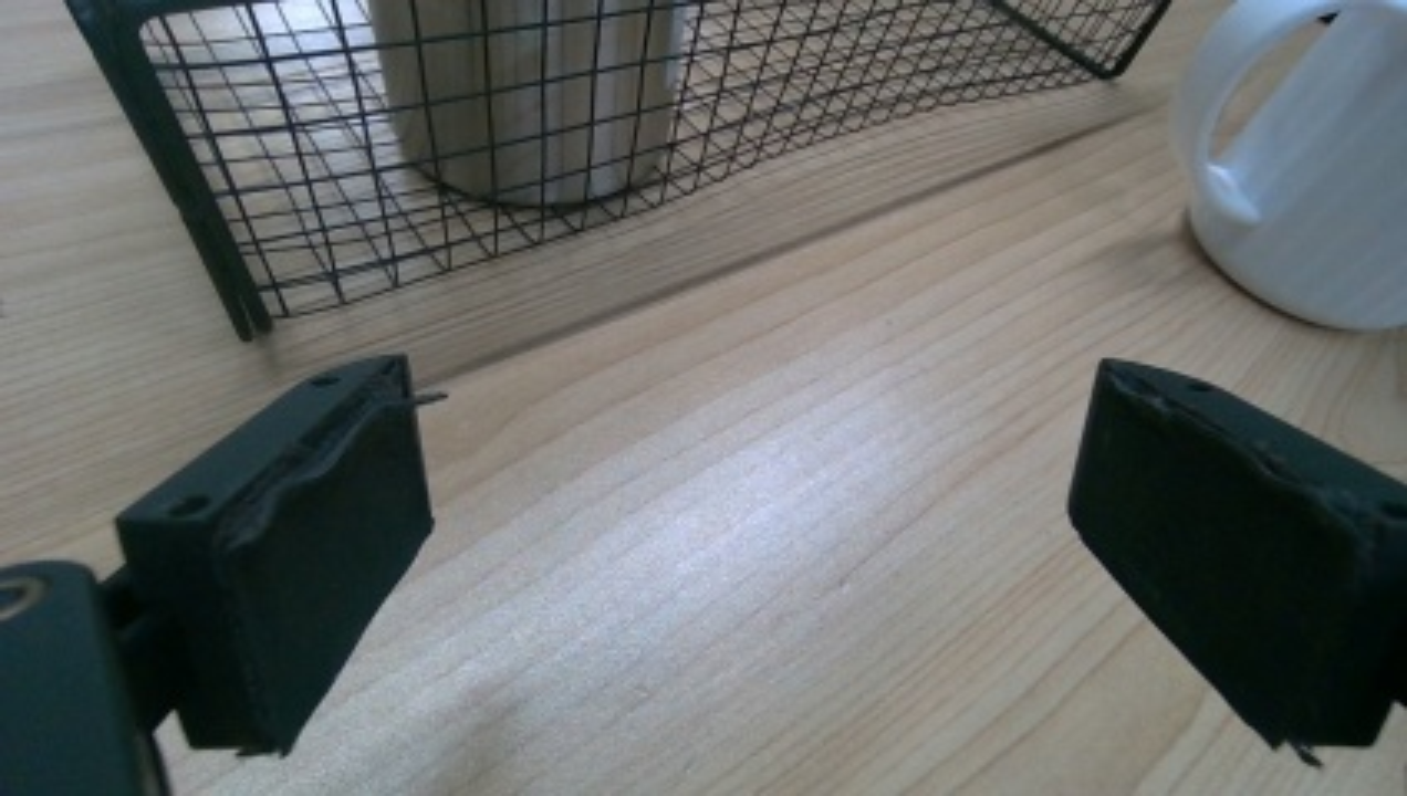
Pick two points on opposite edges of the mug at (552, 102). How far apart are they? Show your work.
Real size ≈ 7.8 cm
Edges: (389, 102), (671, 102)
Size in the image = 671 − 389 = 282 px
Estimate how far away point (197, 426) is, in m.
0.158
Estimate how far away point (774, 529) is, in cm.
16.5
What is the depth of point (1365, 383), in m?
0.231
